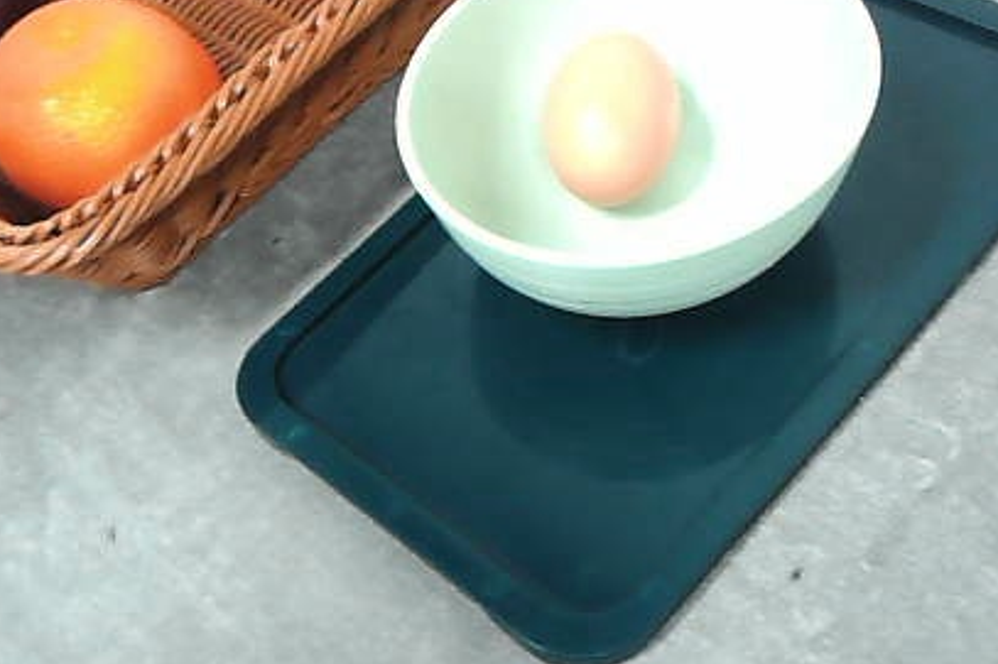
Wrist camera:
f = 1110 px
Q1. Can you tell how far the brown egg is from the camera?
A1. 33.9 centimeters

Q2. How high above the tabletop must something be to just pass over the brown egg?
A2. 4.3 centimeters

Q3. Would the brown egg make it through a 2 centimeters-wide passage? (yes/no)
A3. no

